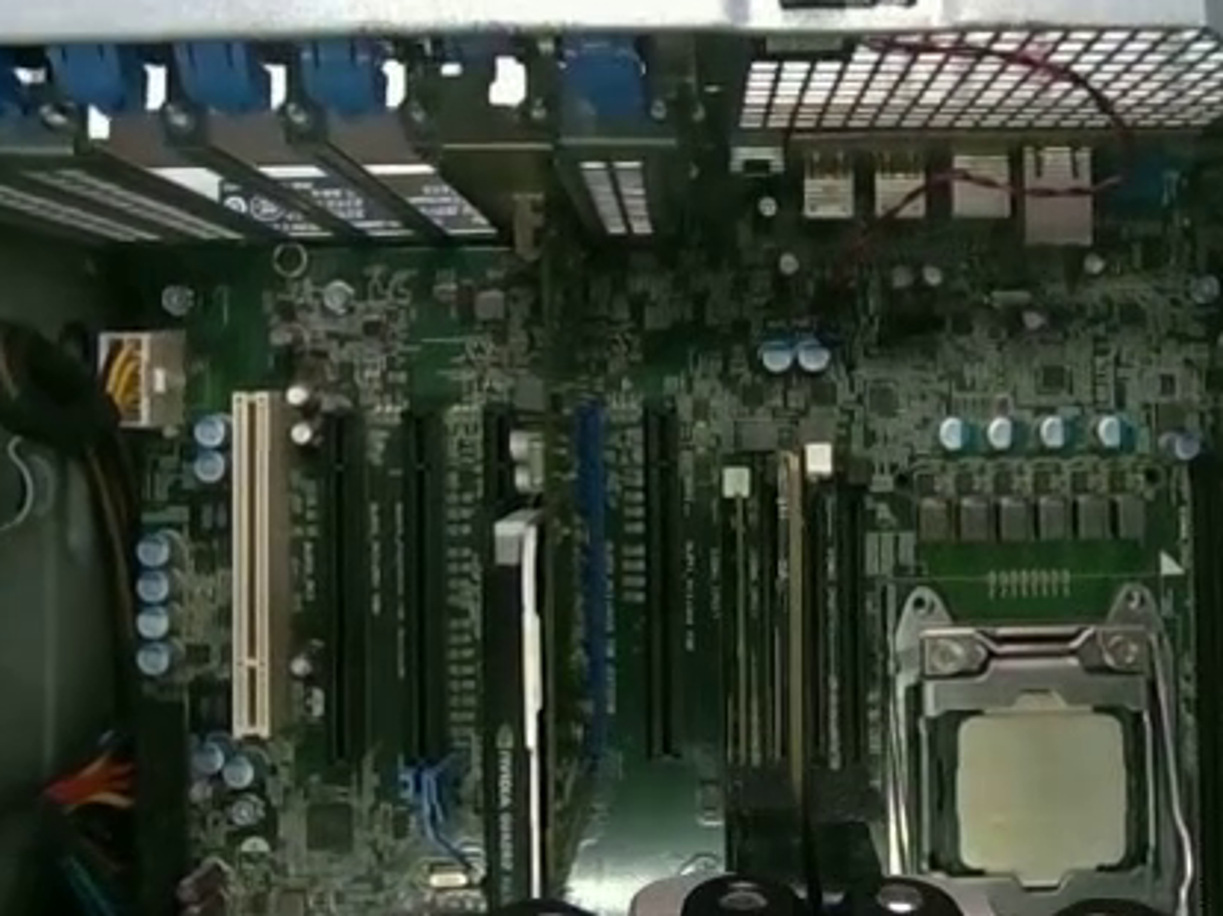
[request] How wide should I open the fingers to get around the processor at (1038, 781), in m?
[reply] around 0.044 metres
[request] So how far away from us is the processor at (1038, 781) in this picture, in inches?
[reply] around 11.7 inches
